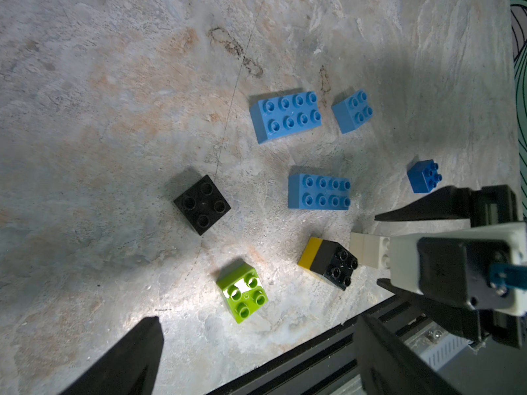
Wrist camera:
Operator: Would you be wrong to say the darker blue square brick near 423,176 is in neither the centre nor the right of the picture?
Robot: yes
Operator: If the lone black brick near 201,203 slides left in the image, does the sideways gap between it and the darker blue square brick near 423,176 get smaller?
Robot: no
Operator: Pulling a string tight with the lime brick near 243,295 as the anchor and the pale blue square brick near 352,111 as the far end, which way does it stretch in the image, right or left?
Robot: right
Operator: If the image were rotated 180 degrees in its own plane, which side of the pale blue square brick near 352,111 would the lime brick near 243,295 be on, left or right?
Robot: right
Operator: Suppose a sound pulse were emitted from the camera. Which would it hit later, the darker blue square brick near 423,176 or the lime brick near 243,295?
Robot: the darker blue square brick
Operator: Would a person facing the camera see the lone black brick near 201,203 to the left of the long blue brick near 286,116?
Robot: no
